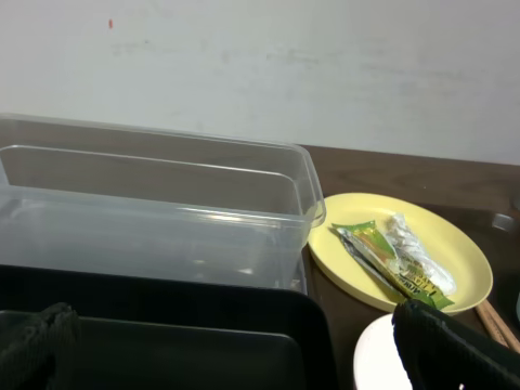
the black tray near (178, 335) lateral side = Left
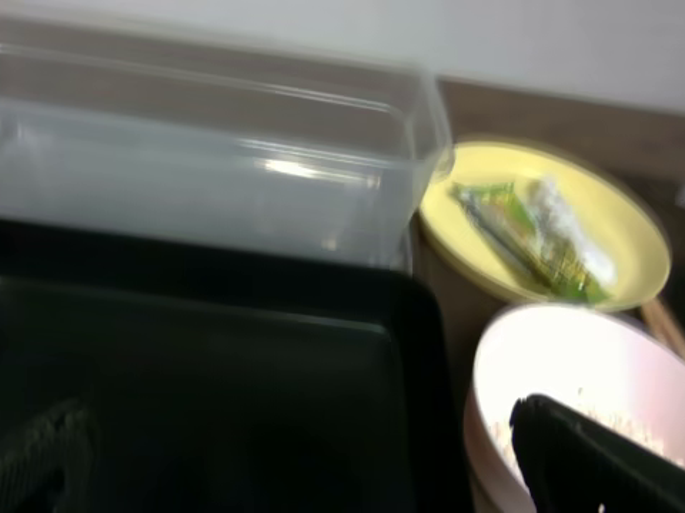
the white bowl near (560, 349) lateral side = Right
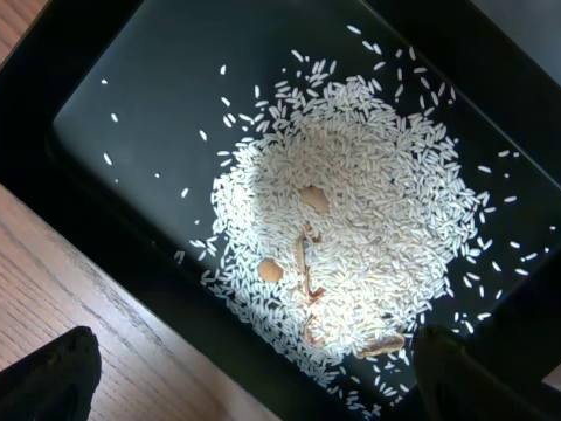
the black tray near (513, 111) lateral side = Right
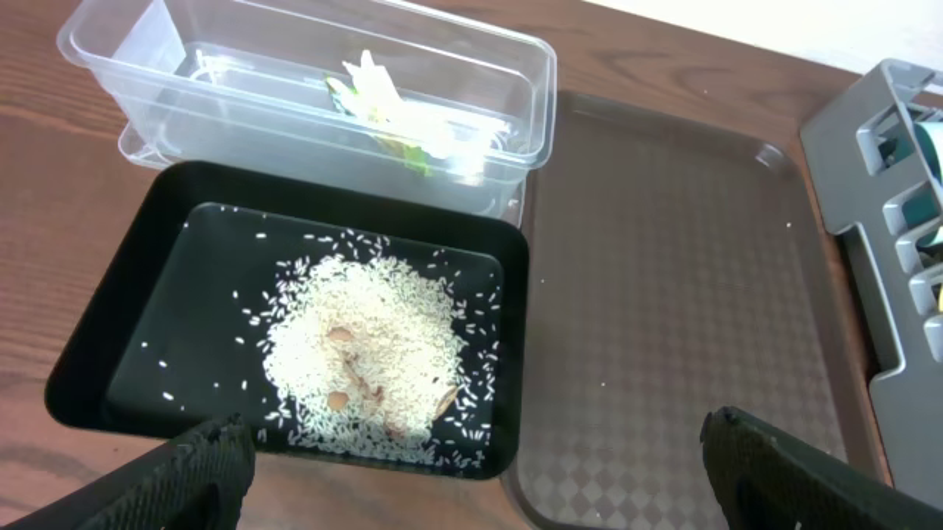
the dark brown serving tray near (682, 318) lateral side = Right
